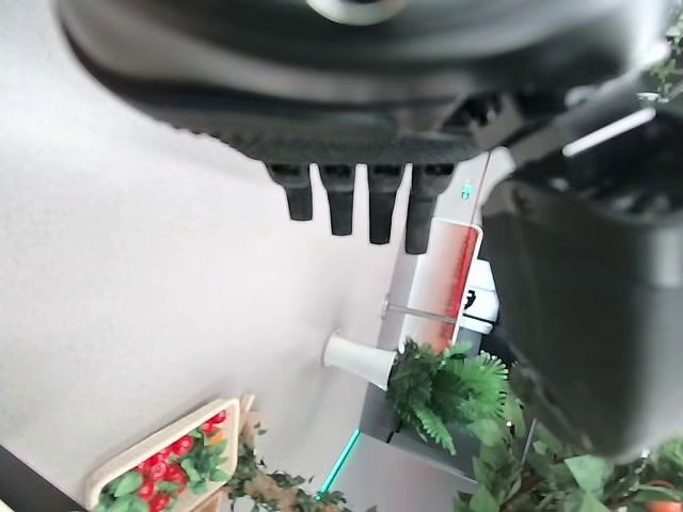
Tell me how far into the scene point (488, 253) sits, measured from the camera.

72 mm

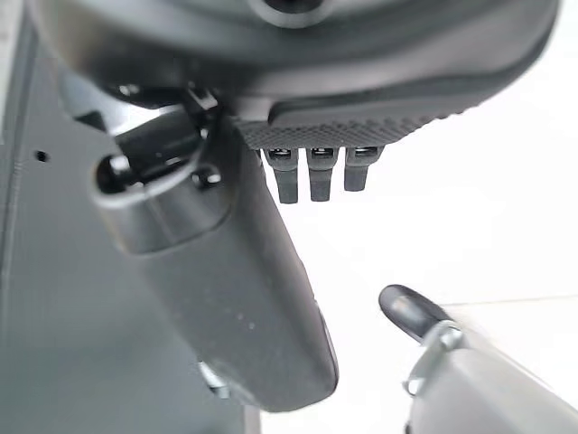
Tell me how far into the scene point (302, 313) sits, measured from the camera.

89 mm

